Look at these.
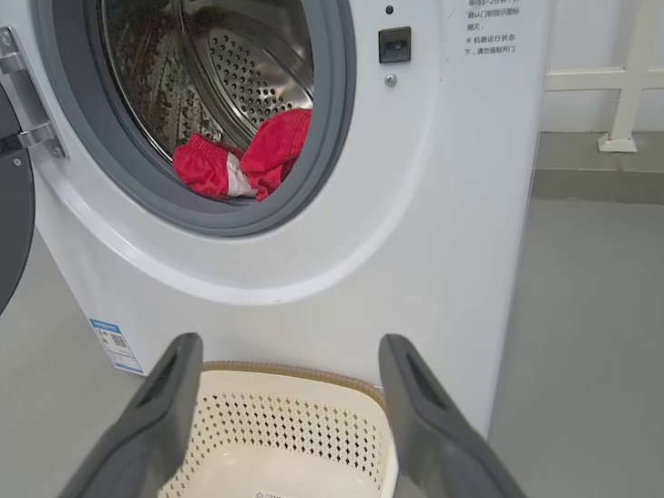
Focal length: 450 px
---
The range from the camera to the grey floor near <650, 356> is 657 millimeters.
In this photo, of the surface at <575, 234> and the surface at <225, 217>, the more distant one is the surface at <575, 234>.
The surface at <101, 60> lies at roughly 472 millimeters from the camera.
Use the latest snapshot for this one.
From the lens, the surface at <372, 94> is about 341 millimeters away.
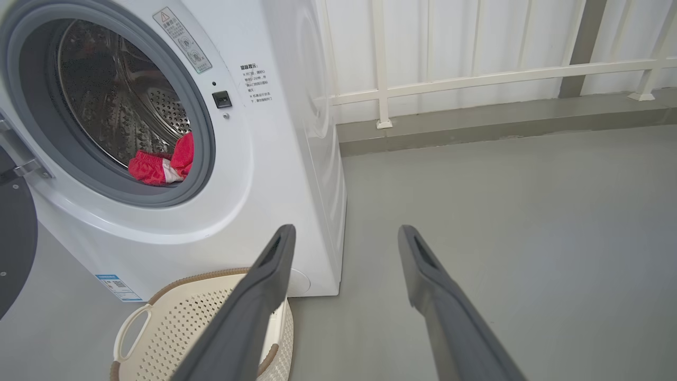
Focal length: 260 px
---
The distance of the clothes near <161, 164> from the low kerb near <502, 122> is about 1146 millimeters.
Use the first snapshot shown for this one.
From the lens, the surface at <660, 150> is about 1047 millimeters away.
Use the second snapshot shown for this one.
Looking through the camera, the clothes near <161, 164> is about 515 millimeters away.
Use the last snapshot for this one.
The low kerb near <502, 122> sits 1018 millimeters from the camera.
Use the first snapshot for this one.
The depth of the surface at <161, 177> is 501 millimeters.
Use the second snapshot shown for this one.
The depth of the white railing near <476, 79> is 1053 millimeters.
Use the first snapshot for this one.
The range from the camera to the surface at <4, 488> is 543 millimeters.
